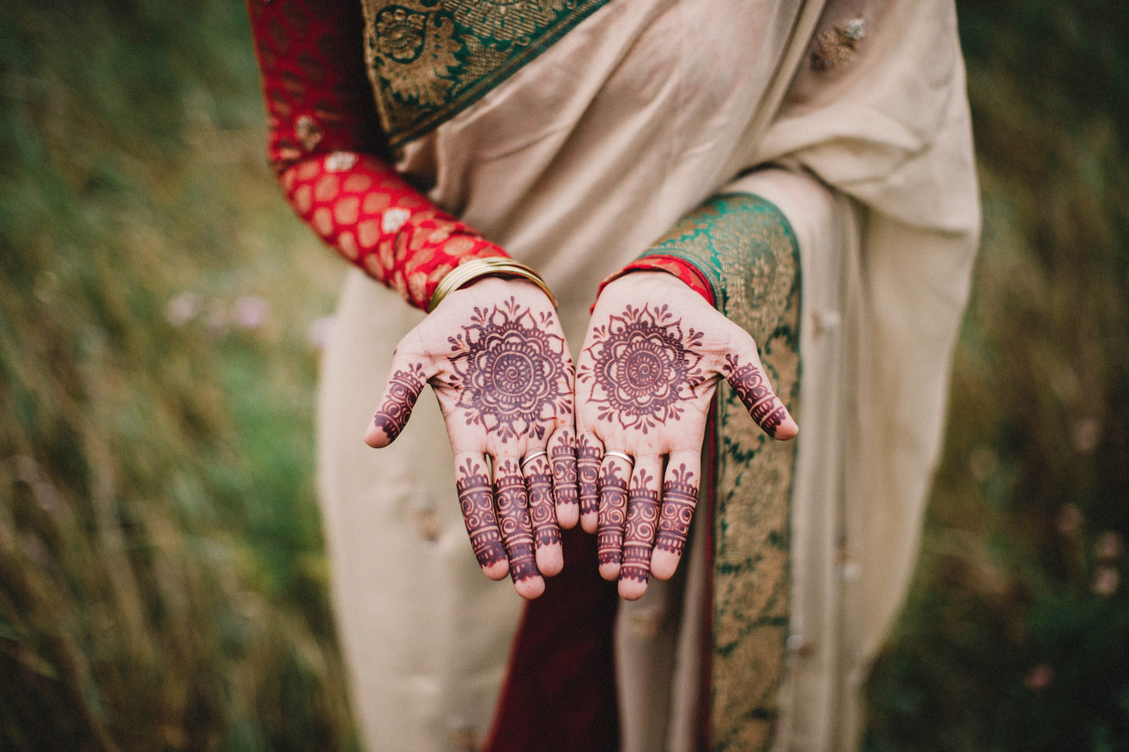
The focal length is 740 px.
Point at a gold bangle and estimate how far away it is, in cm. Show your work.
Location: (483, 271)
Endpoints: (436, 286), (536, 272)
Size in pixels = √((536 − 436)² + (286 − 272)²) = 101 px
Real size ≈ 6.0 cm
Depth = focal length × real size / size in pixels = 740 × 6.0 / 101 = 44.0 cm
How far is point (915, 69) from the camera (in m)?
0.488
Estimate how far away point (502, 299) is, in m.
0.446
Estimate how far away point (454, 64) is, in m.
0.459
